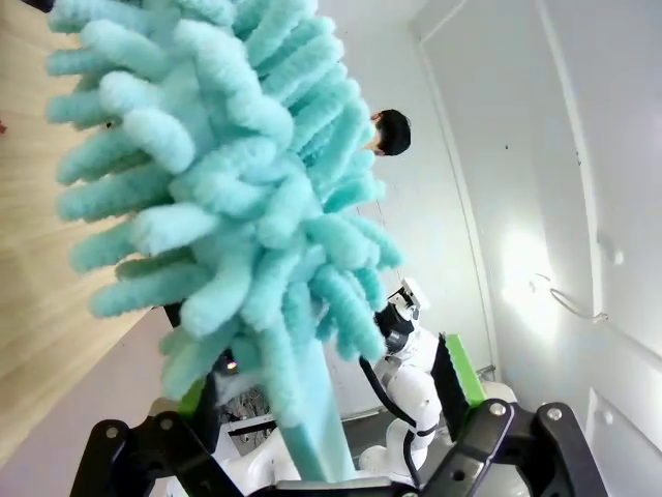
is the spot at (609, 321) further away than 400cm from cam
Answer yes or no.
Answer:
no
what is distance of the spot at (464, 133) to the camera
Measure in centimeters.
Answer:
305.5cm
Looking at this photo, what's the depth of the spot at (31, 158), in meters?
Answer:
0.127m
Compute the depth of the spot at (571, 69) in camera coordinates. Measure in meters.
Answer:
1.599m
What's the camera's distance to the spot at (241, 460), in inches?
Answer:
31.5in
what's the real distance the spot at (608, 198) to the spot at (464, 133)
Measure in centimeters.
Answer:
159.4cm
